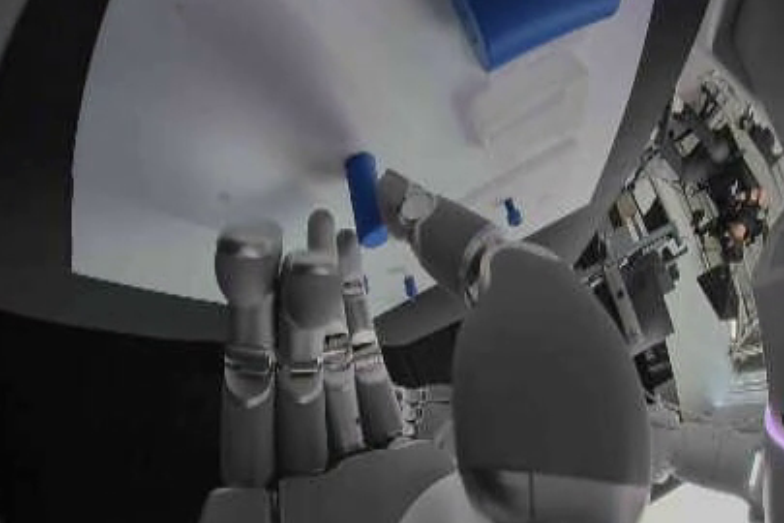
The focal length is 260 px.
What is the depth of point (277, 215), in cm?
15.0
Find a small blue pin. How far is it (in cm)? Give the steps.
Location: (362, 200)
Opposite edges: (358, 154), (373, 246)
Size in pixels = √((373 − 358)² + (246 − 154)²) = 93 px
Physical size ≈ 4.1 cm
Depth = focal length × physical size / size in pixels = 260 × 4.1 / 93 = 11.5 cm
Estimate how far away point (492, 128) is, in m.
0.145
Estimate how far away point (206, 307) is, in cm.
22.2
